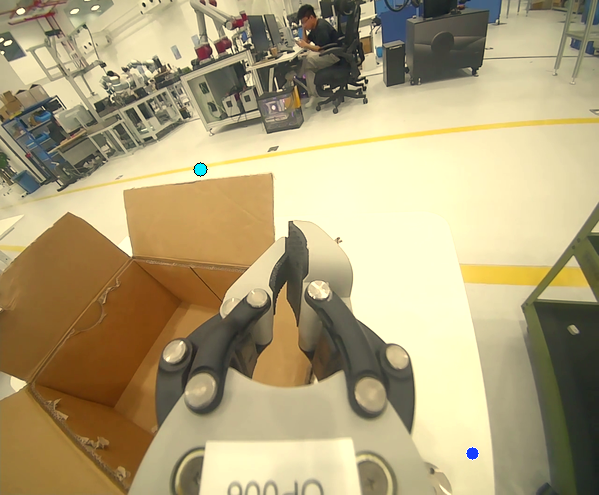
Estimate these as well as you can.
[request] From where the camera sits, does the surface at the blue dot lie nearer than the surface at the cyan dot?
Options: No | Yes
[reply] Yes
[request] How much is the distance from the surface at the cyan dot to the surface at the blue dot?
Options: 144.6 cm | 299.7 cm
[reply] 299.7 cm
